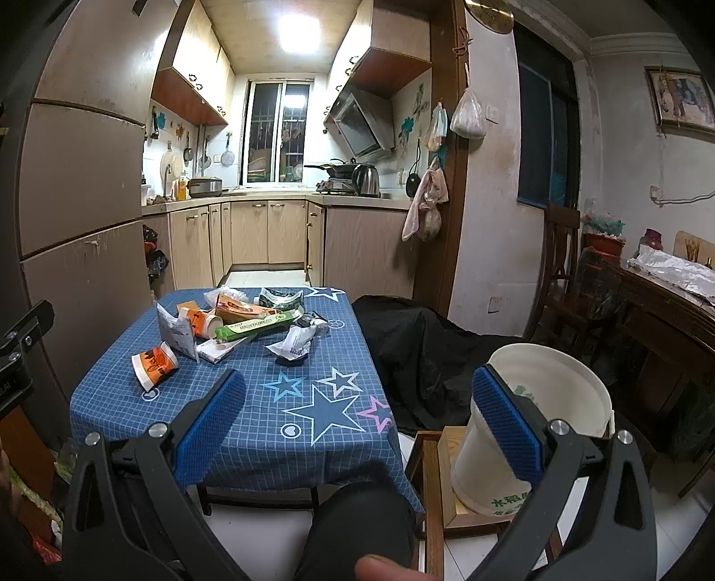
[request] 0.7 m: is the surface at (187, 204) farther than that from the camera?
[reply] Yes.
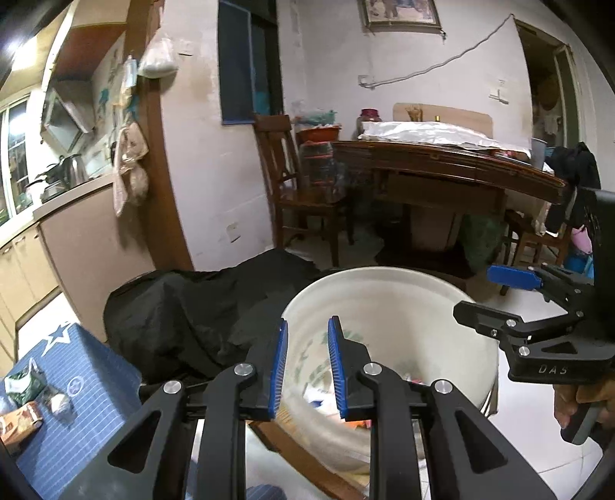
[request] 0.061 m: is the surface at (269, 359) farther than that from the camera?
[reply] Yes.
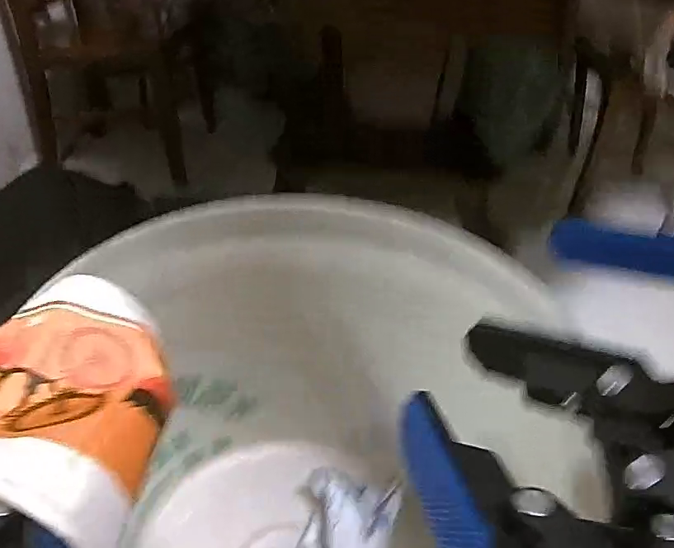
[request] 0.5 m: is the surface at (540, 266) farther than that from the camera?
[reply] Yes.
